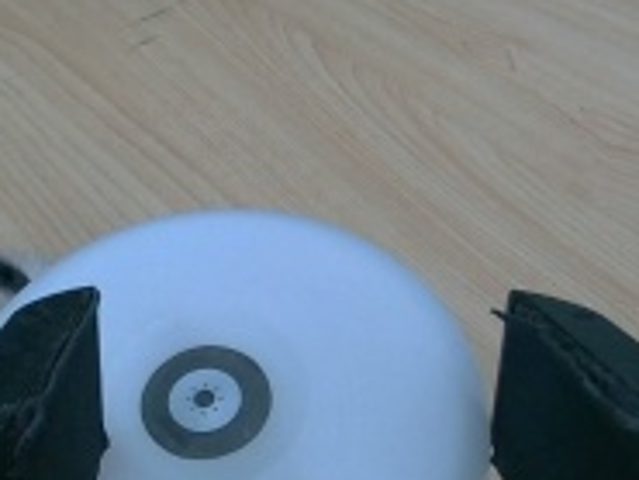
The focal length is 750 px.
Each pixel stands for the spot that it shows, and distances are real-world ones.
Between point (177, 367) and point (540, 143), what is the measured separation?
25.7cm

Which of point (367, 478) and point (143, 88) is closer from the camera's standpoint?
point (367, 478)

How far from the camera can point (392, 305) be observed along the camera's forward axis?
11.0 centimetres

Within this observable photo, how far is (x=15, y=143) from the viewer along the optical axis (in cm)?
34.4

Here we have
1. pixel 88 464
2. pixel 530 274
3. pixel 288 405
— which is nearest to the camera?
pixel 88 464

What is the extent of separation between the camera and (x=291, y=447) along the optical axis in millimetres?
102

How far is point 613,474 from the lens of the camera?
7.7 centimetres

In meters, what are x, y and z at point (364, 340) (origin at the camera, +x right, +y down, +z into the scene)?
(0.006, 0.015, 0.114)

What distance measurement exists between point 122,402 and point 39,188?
0.25m

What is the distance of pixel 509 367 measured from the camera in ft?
0.32

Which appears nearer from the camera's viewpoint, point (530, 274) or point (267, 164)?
point (530, 274)

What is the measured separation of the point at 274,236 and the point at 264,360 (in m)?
0.03

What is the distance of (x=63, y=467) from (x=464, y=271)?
0.22 metres

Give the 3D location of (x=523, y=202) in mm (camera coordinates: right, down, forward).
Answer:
(79, -14, 308)

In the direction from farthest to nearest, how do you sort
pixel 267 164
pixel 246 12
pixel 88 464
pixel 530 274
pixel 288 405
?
pixel 246 12 → pixel 267 164 → pixel 530 274 → pixel 288 405 → pixel 88 464

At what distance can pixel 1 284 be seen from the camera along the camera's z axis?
0.519 ft

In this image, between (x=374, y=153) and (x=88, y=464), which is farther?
(x=374, y=153)

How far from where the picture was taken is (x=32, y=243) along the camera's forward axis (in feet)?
0.98

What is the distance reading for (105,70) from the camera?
0.38 m

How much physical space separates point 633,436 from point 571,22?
0.35 metres

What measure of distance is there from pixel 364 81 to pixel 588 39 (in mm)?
110

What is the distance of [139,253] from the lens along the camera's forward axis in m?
0.12

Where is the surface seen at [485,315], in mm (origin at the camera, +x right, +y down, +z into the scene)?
(57, 27, 269)
